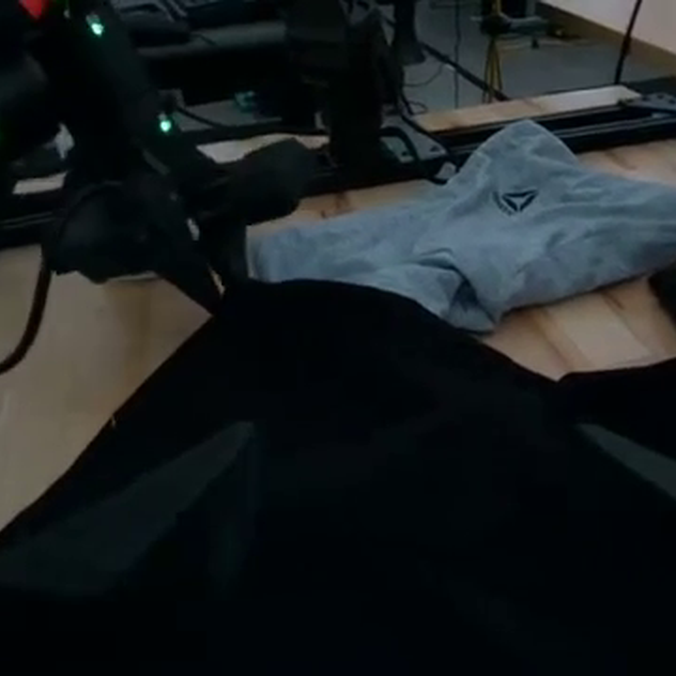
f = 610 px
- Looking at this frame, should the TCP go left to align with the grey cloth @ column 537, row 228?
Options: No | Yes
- No
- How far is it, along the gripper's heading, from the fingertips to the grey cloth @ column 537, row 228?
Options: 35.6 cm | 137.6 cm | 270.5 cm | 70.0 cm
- 35.6 cm
